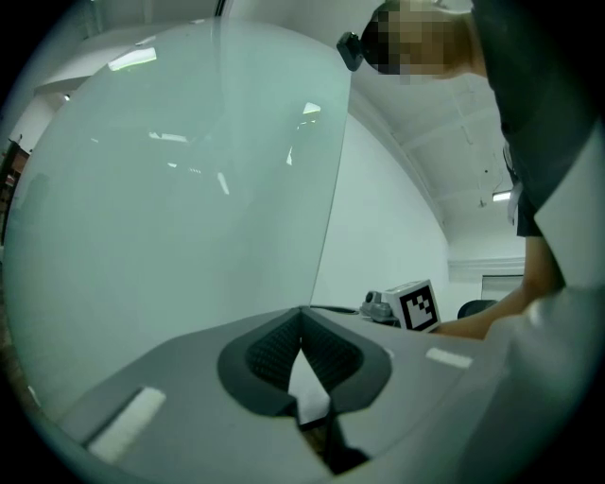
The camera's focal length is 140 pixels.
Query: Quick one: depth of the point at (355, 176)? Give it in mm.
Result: 668 mm.
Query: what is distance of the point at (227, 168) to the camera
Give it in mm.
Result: 460 mm.
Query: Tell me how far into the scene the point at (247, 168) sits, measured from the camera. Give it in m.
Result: 0.50 m.
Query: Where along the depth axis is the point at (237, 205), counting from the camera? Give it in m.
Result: 0.48 m.
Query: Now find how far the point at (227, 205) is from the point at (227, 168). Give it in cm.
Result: 14 cm.
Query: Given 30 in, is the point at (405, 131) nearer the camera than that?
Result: Nope.
